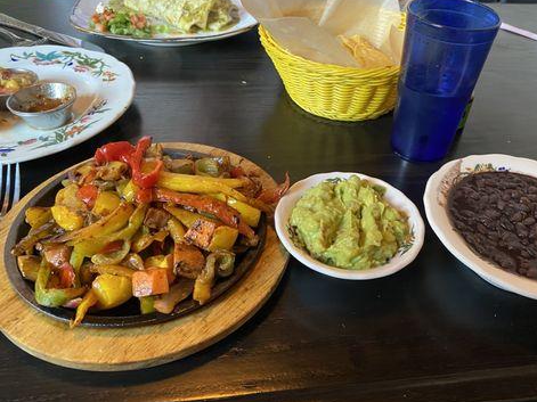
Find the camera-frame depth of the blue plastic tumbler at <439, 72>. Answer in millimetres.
630 mm
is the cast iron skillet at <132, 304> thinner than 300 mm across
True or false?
true
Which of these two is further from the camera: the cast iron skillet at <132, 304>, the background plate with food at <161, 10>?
the background plate with food
